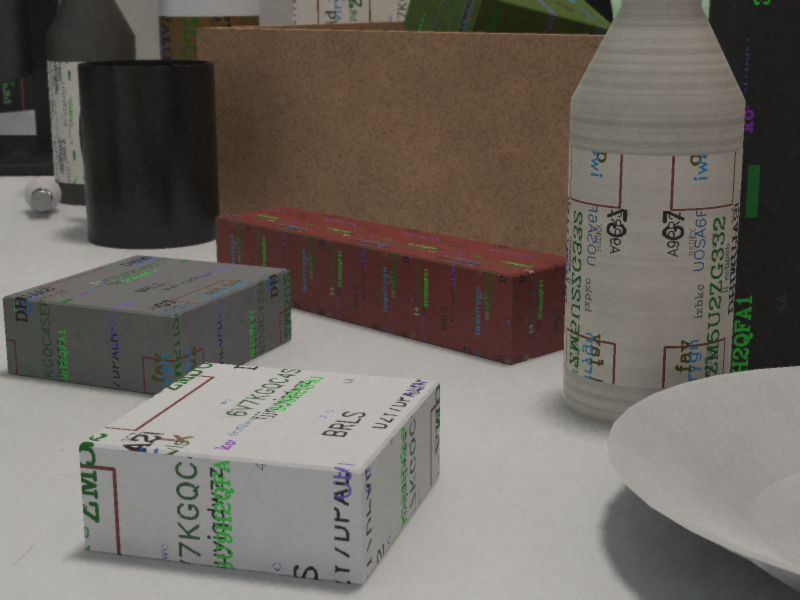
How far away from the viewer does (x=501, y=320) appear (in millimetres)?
506

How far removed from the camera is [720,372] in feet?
1.430

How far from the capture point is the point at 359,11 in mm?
1135

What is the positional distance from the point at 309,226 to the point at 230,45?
24.6cm

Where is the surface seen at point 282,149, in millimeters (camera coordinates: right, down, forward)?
(-72, -92, 797)

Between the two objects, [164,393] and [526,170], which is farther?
[526,170]

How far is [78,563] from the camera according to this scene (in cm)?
33.3

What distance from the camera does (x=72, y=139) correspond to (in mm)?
879

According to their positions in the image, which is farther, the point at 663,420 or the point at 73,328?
the point at 73,328

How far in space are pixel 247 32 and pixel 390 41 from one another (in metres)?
0.110

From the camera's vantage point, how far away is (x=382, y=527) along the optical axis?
13.13 inches

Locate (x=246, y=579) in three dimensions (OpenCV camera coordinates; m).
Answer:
(-0.038, 0.070, 0.324)

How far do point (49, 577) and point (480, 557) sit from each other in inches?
4.30

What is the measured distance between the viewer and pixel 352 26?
92.3 centimetres

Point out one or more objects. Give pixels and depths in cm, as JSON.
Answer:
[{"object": "box", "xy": [264, 471], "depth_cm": 31.9}]

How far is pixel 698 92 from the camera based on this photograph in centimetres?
40.8

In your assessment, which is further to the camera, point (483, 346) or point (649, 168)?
point (483, 346)

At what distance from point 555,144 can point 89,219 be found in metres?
0.274
